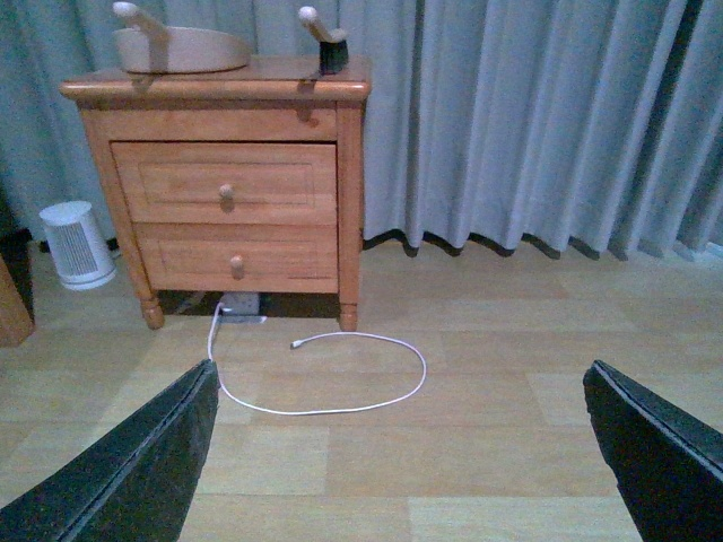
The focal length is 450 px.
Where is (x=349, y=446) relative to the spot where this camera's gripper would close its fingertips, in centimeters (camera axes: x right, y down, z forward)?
(-2.8, 25.5, 63.0)

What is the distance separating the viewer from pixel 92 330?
98.0cm

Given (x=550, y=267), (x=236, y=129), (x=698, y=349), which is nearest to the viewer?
(x=236, y=129)

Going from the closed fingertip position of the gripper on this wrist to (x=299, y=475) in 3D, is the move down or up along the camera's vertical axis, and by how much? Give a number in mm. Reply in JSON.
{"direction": "down", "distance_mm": 283}

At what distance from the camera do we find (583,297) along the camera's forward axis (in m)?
1.094

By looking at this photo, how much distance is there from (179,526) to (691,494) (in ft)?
0.297

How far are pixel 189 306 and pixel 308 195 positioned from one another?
17.75 inches

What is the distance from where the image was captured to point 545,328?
999 mm

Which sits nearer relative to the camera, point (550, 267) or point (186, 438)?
point (186, 438)

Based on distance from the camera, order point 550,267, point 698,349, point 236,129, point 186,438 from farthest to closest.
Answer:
point 550,267, point 698,349, point 236,129, point 186,438

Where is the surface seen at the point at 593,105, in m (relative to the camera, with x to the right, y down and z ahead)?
(0.493, -0.364, 0.950)

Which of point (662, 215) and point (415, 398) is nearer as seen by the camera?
point (415, 398)

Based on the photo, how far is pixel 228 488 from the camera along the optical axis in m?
0.665

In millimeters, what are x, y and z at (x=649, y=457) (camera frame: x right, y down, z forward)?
(52, 33, 81)

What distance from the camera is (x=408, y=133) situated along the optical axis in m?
1.028

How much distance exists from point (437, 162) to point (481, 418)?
0.583 meters

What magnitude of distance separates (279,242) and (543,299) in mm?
651

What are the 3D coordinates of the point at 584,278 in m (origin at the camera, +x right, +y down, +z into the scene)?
(0.580, 0.006, 1.166)

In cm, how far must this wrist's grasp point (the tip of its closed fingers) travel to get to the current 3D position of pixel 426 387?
77.9

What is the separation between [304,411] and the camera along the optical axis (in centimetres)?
79.0

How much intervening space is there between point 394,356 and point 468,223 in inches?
16.37

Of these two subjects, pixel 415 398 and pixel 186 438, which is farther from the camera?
pixel 415 398

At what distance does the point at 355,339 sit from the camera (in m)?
0.957

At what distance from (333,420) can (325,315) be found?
30.0 centimetres

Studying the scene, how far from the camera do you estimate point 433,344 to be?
0.953 m

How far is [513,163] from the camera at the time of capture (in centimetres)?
100.3

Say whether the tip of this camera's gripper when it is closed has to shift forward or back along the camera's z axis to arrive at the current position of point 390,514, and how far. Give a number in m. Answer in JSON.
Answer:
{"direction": "forward", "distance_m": 0.533}
